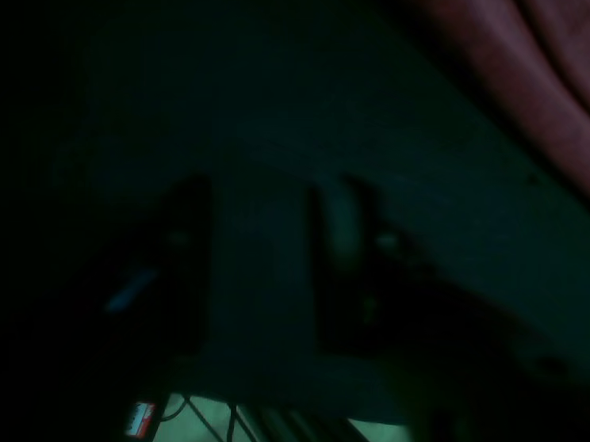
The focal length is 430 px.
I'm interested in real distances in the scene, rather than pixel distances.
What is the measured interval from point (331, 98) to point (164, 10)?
7.5cm

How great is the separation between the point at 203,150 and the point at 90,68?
0.048 meters

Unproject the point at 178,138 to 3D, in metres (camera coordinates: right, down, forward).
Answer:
(-0.044, -0.031, 0.161)

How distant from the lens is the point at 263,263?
18.6 centimetres

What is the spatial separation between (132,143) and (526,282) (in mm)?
242

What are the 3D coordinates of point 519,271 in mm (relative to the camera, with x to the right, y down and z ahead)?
(134, 30, 267)

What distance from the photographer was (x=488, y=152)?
237 millimetres

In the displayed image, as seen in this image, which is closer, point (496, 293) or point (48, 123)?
point (48, 123)

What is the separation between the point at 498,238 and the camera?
0.832 ft

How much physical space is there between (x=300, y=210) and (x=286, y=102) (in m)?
0.046

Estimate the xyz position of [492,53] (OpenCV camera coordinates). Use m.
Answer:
(0.091, -0.078, 0.205)

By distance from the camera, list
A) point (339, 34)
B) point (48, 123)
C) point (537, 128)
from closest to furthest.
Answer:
point (48, 123) → point (339, 34) → point (537, 128)

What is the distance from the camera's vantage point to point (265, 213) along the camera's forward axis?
0.182 m

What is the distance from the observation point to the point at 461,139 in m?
0.226

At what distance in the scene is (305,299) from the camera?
198 millimetres

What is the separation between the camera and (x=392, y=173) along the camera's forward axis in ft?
0.687

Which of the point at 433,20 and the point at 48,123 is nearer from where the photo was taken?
the point at 48,123

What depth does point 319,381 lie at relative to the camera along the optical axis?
210mm

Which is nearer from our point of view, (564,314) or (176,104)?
(176,104)

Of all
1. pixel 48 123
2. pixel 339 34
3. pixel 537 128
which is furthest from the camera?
pixel 537 128

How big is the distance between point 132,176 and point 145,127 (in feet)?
0.061

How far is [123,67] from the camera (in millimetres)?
149

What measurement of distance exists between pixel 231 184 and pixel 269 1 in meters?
0.072
